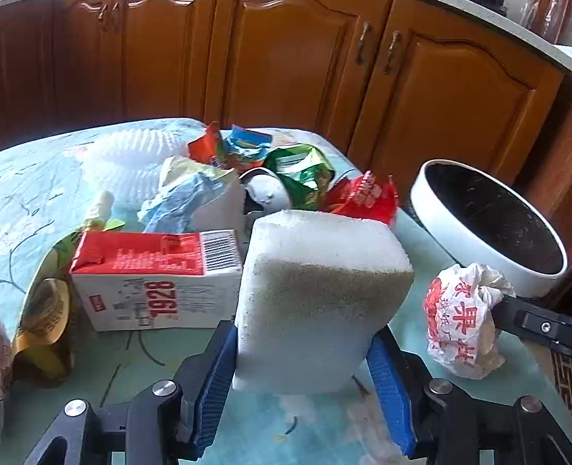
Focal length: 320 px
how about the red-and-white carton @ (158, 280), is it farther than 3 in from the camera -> Yes
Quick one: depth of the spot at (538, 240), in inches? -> About 12.1 in.
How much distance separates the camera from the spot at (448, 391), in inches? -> 2.7 in or so.
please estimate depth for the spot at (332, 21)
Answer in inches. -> Approximately 24.7 in.
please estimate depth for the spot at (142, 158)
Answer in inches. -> Roughly 8.0 in from the viewpoint.
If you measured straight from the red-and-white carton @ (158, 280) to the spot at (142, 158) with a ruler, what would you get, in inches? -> They're about 4.3 in apart.
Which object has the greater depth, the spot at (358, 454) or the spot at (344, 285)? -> The spot at (358, 454), it's more distant.
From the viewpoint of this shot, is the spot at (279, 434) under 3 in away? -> No
